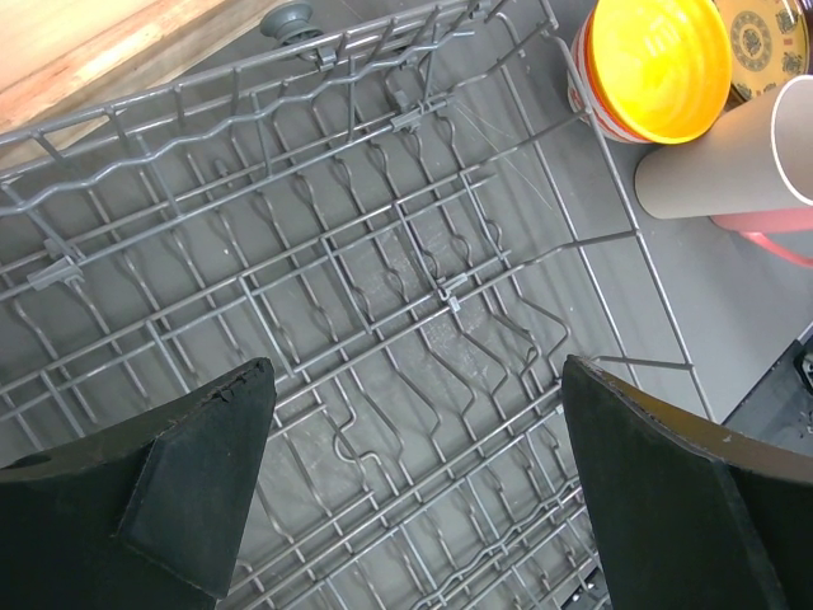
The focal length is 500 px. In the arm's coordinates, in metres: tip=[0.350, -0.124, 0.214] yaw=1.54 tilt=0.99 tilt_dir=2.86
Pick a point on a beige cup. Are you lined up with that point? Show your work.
Beige cup: at (752, 162)
Where the gripper would land if lowered straight down: (318, 355)
Gap right in the picture: about 0.270 m
Gap up in the picture: about 0.127 m
Picture right, in the arm's axes = (cos(yaw), sin(yaw)) = (cos(1.54), sin(1.54)) = (0.031, 1.000)
Picture up, in the arm's axes = (-sin(yaw), cos(yaw)) = (-1.000, 0.031)
Move = gap right * picture right + gap up * picture up = 0.270 * (0.031, 1.000) + 0.127 * (-1.000, 0.031) = (-0.119, 0.274) m
Target = tip + move = (0.350, -0.124) + (-0.119, 0.274) = (0.231, 0.150) m
Distance to move = sqrt((-0.119)^2 + 0.274^2) = 0.299 m
Lined up (within 0.02 m)? 0.299 >= 0.02, so no
